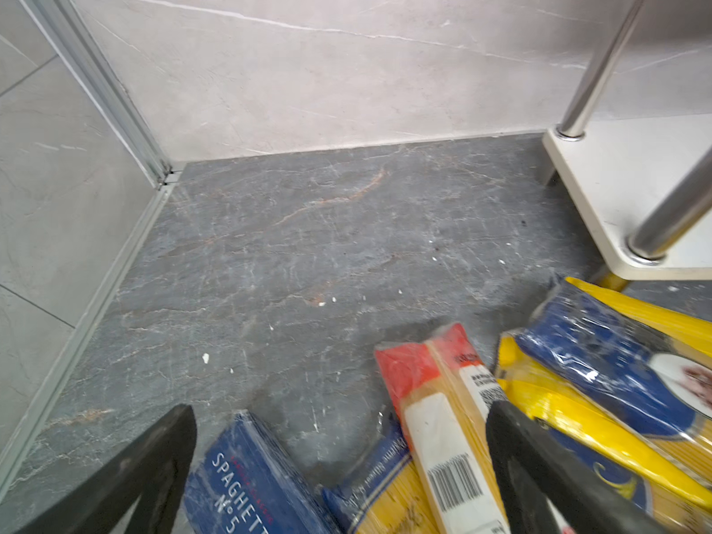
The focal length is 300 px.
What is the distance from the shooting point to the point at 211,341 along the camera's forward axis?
31.7cm

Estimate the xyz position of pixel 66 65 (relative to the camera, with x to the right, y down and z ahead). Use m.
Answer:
(-0.400, -0.259, 0.381)

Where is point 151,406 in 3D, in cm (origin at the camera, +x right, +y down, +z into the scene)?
(-19.8, 12.5, 28.5)

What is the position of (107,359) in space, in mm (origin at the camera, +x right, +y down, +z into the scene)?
(-269, 93, 315)

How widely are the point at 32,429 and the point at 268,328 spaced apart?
9.92 inches

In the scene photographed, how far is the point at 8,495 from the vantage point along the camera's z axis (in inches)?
9.97

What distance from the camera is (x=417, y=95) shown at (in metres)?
0.450

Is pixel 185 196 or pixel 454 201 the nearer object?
pixel 454 201

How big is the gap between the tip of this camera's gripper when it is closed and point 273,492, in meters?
0.158

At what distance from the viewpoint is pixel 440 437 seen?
20.9 centimetres

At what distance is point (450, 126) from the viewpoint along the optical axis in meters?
0.488

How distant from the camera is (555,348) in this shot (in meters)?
0.231

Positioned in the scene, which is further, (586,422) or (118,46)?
(118,46)

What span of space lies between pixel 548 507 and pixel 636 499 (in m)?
0.179

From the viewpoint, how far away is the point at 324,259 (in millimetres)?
363

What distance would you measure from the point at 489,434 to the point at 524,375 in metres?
0.179

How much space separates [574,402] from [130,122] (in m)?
0.646

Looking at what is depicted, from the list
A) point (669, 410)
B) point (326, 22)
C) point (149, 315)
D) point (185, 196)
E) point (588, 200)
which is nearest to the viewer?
point (669, 410)

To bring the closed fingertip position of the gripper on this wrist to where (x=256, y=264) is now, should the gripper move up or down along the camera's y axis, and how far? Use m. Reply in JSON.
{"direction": "up", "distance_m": 0.050}

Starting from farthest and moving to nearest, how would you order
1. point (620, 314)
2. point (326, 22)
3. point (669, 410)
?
1. point (326, 22)
2. point (620, 314)
3. point (669, 410)

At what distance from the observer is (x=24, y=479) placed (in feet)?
0.850

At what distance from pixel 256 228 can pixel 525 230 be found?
337mm

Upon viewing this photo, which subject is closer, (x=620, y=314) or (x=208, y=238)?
(x=620, y=314)

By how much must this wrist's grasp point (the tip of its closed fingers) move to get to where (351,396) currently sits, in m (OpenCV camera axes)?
(0.000, 0.062, 0.180)

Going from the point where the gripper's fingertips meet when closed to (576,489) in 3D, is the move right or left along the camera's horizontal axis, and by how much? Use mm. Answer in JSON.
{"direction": "right", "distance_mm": 50}

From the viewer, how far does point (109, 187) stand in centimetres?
44.7

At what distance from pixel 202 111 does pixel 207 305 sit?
0.314 meters
